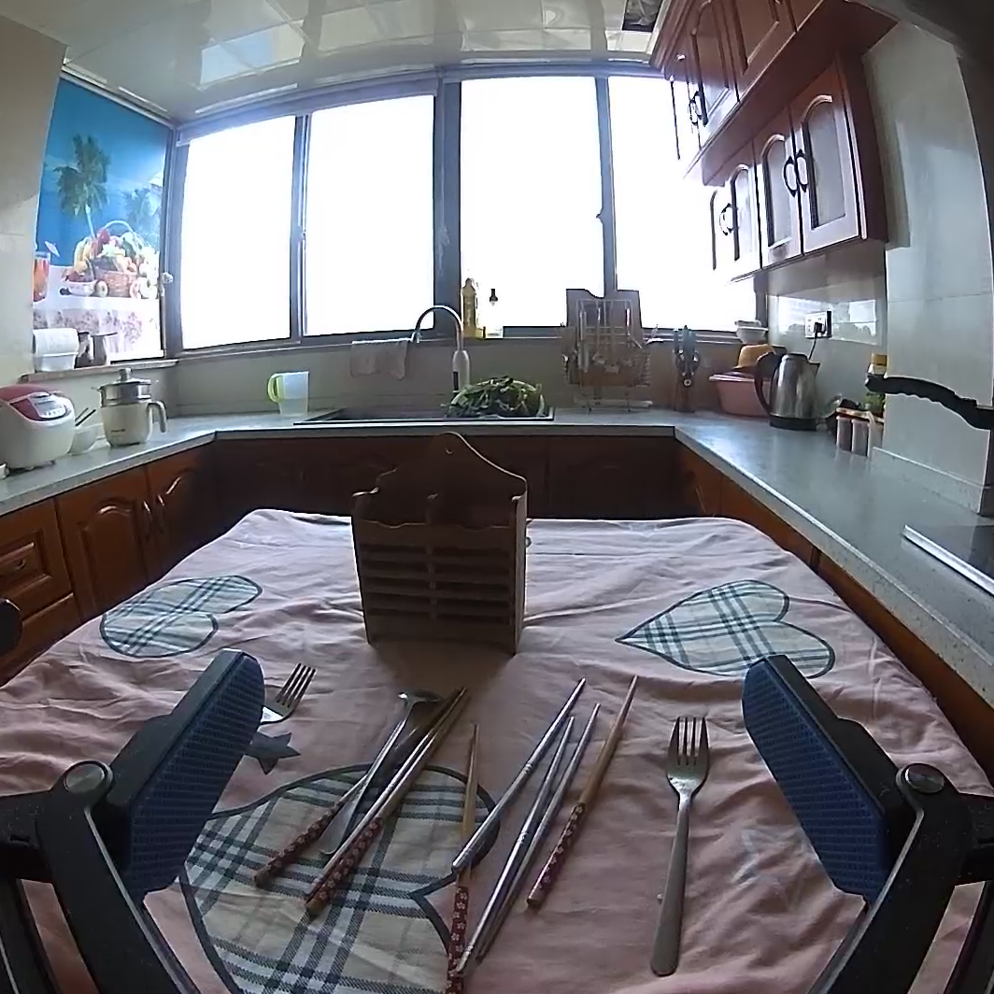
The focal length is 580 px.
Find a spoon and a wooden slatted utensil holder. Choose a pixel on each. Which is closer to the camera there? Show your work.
Spoon: pixel (347, 816), depth ≈ 29.0 cm
Wooden slatted utensil holder: pixel (442, 573), depth ≈ 48.7 cm
Compare the depths: 29.0 < 48.7
Closer: spoon
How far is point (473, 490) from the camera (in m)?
0.526
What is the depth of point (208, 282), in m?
2.313
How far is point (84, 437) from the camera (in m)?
1.339
